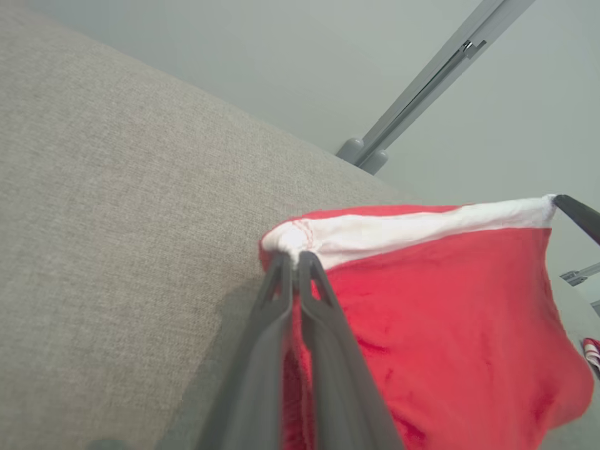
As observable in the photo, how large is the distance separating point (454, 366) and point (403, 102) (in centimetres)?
51.2

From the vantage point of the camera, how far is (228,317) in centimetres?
14.3

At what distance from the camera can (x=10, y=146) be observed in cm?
13.7

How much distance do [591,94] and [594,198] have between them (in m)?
0.359

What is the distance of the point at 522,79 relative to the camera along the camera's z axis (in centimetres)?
53.4

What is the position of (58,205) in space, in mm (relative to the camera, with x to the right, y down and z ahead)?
(-107, -9, 133)

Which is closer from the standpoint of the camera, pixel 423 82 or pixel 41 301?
pixel 41 301

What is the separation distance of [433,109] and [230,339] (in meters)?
0.603

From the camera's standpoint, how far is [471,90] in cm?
55.8

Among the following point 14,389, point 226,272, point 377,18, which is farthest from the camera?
point 377,18

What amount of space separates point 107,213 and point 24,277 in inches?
1.63

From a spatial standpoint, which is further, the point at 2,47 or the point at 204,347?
the point at 2,47

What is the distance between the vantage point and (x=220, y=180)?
0.630 ft

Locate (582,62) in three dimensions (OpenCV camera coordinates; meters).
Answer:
(0.488, -0.282, 0.500)

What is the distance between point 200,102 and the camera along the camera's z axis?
23.7cm

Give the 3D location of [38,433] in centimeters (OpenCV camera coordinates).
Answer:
(-8.1, 6.4, 9.1)

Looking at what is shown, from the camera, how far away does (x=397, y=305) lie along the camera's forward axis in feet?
0.594

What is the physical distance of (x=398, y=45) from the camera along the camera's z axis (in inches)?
19.20

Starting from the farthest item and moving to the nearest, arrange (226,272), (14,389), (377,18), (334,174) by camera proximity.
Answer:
(377,18) → (334,174) → (226,272) → (14,389)

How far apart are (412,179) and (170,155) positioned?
2.179 feet

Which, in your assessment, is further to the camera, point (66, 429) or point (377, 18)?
point (377, 18)

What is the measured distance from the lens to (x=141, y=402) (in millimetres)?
109

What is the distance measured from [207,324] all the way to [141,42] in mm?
529
